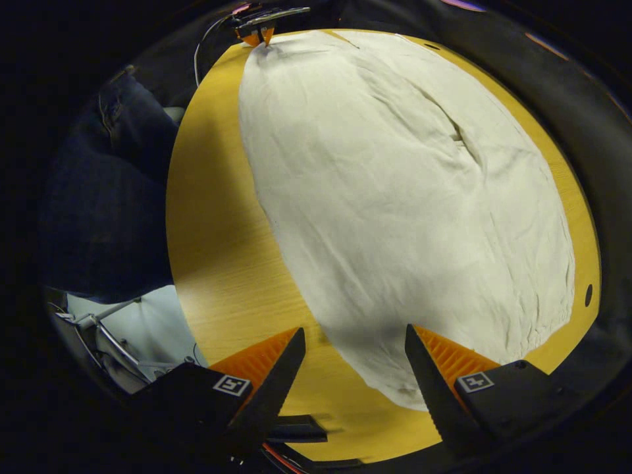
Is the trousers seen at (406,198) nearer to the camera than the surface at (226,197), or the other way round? the trousers seen at (406,198)
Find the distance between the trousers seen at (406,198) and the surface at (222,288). about 0.187 m
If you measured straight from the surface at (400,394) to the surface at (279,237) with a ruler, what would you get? about 0.205 m
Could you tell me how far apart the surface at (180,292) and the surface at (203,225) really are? about 0.083 m
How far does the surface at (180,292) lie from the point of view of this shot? about 0.181 m
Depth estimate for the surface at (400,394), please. about 0.135 m
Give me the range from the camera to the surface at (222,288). about 0.175 m
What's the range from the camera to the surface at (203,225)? about 0.188 m
